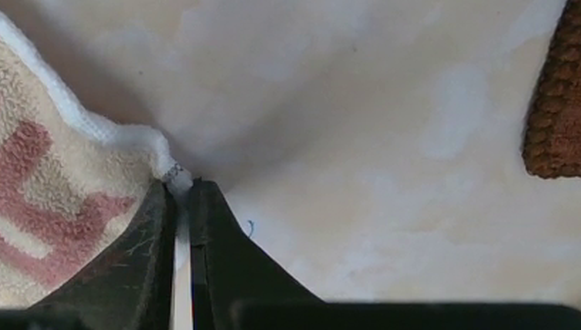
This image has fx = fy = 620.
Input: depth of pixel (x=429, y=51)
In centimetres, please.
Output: 13.7 centimetres
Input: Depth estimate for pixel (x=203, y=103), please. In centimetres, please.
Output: 13.5 centimetres
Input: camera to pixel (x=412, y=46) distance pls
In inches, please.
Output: 5.3 inches
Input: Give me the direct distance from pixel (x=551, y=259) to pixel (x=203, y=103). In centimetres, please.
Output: 11.3 centimetres
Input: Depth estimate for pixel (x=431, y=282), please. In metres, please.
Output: 0.185 metres
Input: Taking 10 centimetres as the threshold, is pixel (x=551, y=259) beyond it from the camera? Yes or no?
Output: yes
